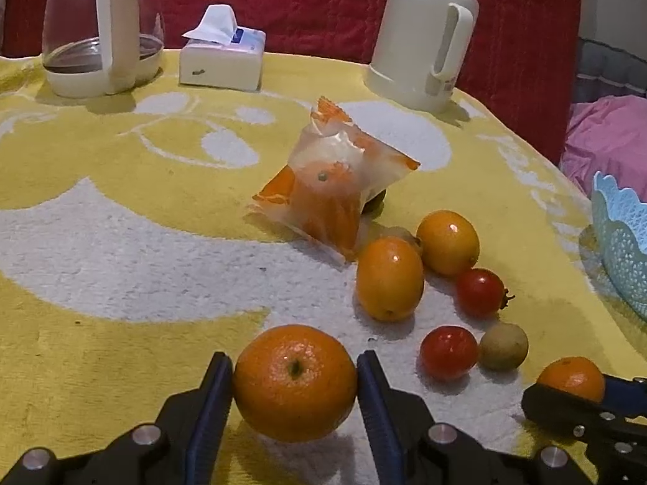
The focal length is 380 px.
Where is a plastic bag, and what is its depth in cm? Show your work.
Position in the image: (337, 166)
Endpoints: (298, 233), (367, 134)
Span in the image = √((367 - 298)² + (233 - 134)²) = 121 px
Real span ≈ 7.2 cm
Distance = focal length · real span / span in the image = 380 · 7.2 / 121 = 22.6 cm
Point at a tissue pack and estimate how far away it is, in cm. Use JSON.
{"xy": [234, 64], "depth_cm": 37.9}
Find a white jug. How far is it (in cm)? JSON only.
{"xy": [430, 12], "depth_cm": 36.9}
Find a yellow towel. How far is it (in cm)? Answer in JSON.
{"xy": [47, 264], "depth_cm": 18.3}
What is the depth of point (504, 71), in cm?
92.5
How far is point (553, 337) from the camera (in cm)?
20.3
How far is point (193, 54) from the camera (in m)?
0.367
